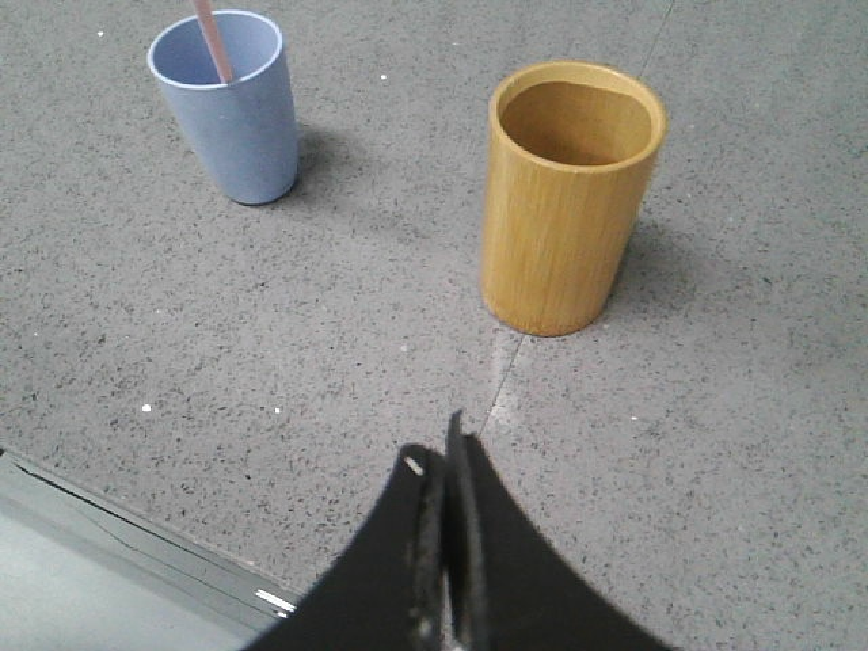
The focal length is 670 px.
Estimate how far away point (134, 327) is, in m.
0.409
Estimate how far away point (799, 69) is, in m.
0.540
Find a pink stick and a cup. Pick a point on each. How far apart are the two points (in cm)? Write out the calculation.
Pink stick: at (212, 41), depth ≈ 35.3 cm
Cup: at (232, 110), depth ≈ 38.4 cm
Offset across the image ≈ 2.7 cm
Depth offset = 38.4 - 35.3 = 3.1 cm
Total distance = √(offset across the image² + depth offset²) = √(2.7² + 3.1²) = 4.1 cm
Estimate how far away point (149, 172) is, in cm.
48.8
